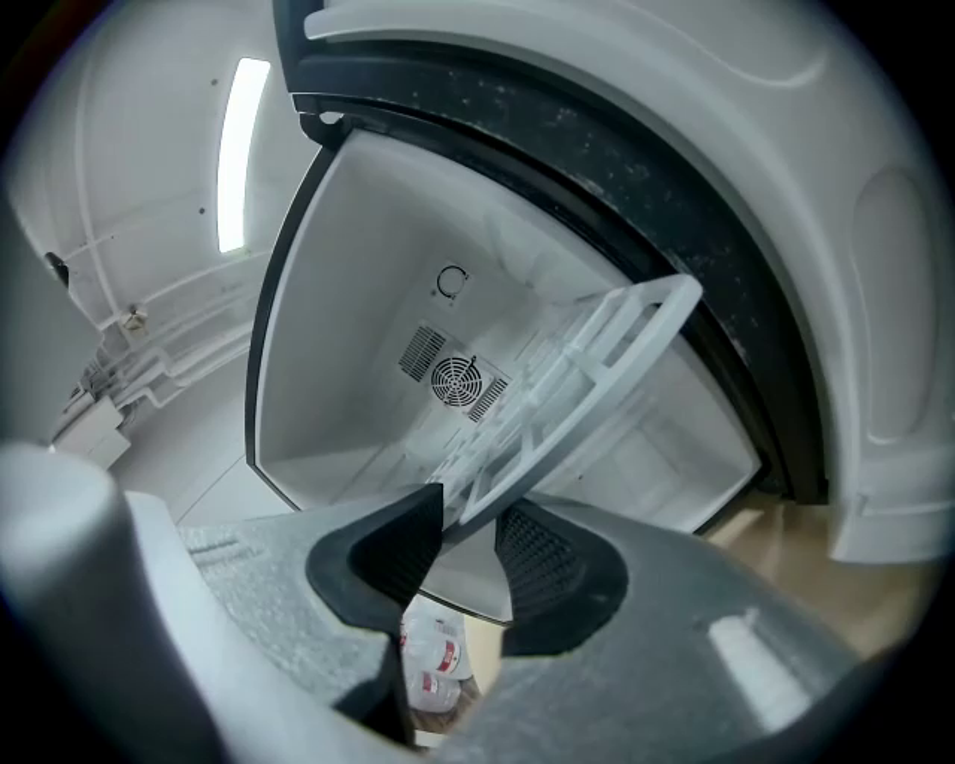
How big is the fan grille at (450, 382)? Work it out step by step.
Actual size ≈ 8.0 cm
Edge pixels: (431, 382), (481, 382)
Size in pixels = 481 - 431 = 50 px
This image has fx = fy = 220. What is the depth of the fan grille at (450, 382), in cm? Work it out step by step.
Distance = focal length · actual size / size in pixels = 220 · 8.0 / 50 = 35.2 cm
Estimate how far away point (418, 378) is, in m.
0.36
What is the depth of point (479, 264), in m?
0.29
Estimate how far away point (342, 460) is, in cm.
30.7
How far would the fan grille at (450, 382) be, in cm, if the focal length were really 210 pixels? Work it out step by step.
Distance = focal length · actual size / size in pixels = 210 · 8.0 / 50 = 33.6 cm
